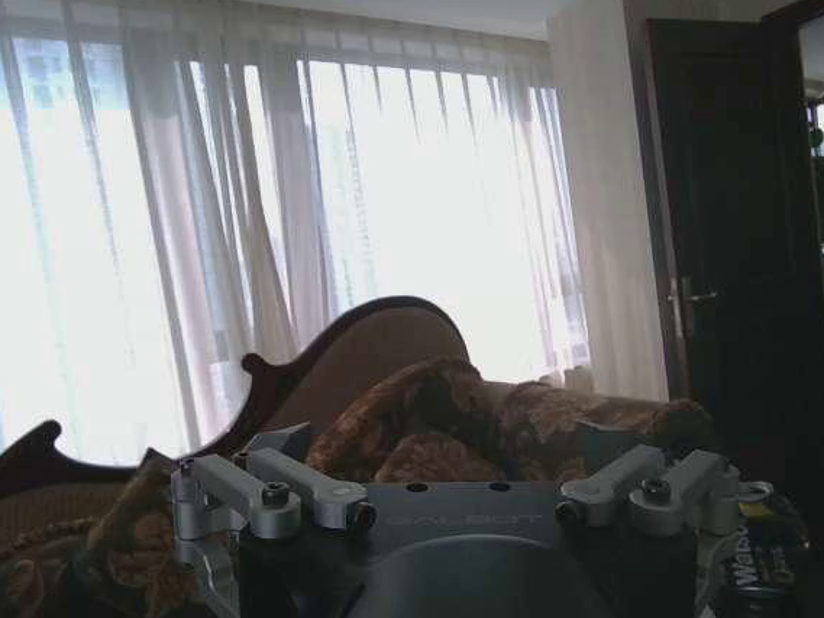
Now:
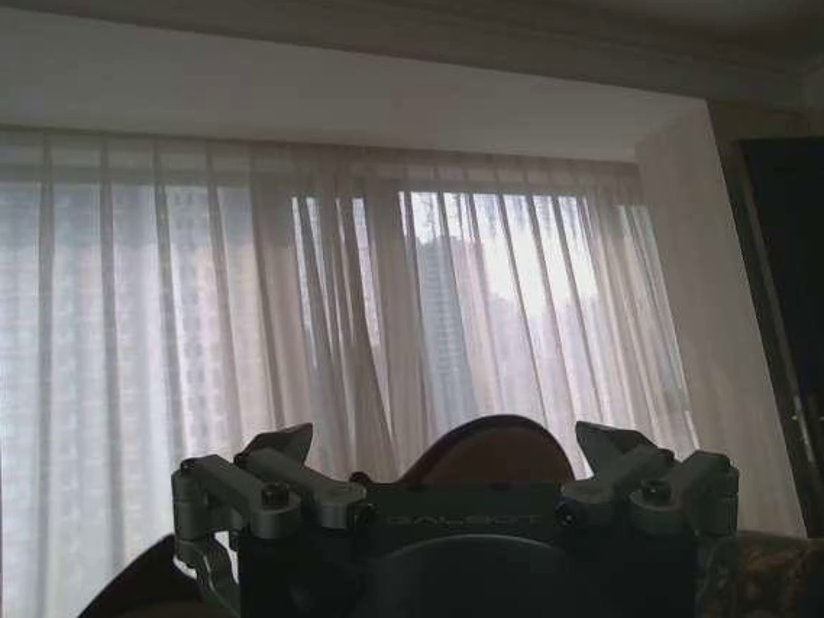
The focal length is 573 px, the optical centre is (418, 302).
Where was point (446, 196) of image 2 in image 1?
[349, 67]
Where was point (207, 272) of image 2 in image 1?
[75, 144]
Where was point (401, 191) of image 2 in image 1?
[299, 60]
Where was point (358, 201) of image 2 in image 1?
[251, 68]
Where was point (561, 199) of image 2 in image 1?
[470, 77]
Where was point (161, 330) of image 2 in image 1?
[26, 208]
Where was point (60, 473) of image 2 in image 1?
out of view
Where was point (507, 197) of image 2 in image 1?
[414, 72]
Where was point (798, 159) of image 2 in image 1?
[700, 44]
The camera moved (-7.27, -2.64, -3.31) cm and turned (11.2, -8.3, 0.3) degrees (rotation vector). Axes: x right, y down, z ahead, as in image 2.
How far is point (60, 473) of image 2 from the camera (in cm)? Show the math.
Match in image 1: out of view, so can't triangulate
Estimated depth ≈ 199.5 cm
